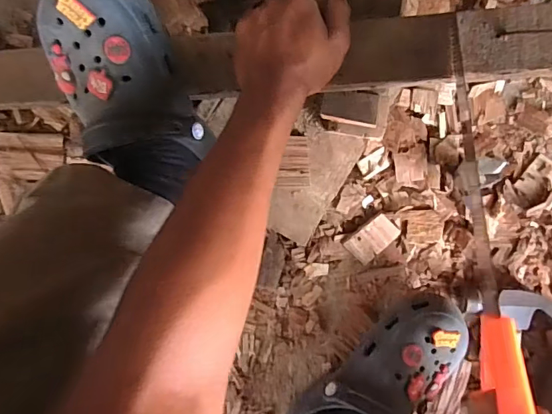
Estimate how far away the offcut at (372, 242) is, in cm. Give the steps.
Edge pixels: (353, 256), (392, 222)
Physical size ≈ 6.3 cm
Apparent size = sqrt((392 - 353)^2 + (256 - 222)^2) = 52 px
Focal length ≈ 460 px
Depth = focal length * physical size / apparent size = 460 * 6.3 / 52 = 55.7 cm
